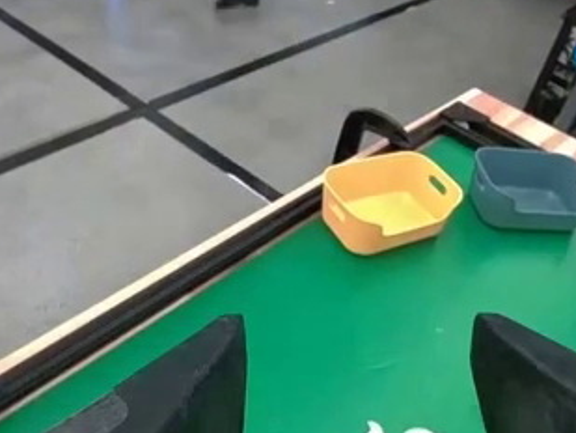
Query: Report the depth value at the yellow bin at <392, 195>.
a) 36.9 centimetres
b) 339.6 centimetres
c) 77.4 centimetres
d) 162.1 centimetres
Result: c
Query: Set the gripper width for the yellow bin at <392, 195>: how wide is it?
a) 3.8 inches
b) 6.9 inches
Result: b
